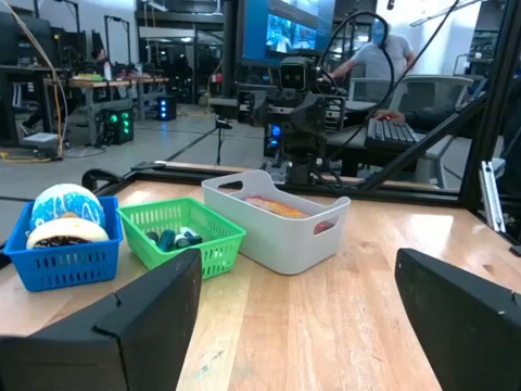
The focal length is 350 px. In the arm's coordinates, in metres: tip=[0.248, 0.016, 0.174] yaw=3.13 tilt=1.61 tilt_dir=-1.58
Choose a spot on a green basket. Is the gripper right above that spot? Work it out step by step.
Green basket: at (181, 212)
Going straight down, the gripper lands: below the image
Offset right in the image: about -0.130 m
Offset up in the image: about 0.402 m
Image right, in the arm's axes = (cos(yaw), sin(yaw)) = (cos(3.13), sin(3.13)) = (-1.000, 0.012)
Image up, in the arm's axes = (-sin(yaw), cos(yaw)) = (-0.012, -1.000)
Move = offset right * image right + offset up * image up = -0.130 * (-1.000, 0.012) + 0.402 * (-0.012, -1.000) = (0.125, -0.404) m
Target = tip + move = (0.248, 0.016) + (0.125, -0.404) = (0.373, -0.388) m
Length of the move = sqrt(0.125^2 + (-0.404)^2) = 0.423 m
Lined up (within 0.02 m)? 0.423 >= 0.02, so no
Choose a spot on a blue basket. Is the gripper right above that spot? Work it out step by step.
Blue basket: at (63, 266)
Going straight down, the gripper lands: below the image
Offset right in the image: about -0.222 m
Offset up in the image: about 0.241 m
Image right, in the arm's axes = (cos(yaw), sin(yaw)) = (cos(3.13), sin(3.13)) = (-1.000, 0.012)
Image up, in the arm's axes = (-sin(yaw), cos(yaw)) = (-0.012, -1.000)
Move = offset right * image right + offset up * image up = -0.222 * (-1.000, 0.012) + 0.241 * (-0.012, -1.000) = (0.219, -0.244) m
Target = tip + move = (0.248, 0.016) + (0.219, -0.244) = (0.467, -0.228) m
Length of the move = sqrt(0.219^2 + (-0.244)^2) = 0.328 m
Lined up (within 0.02 m)? 0.328 >= 0.02, so no
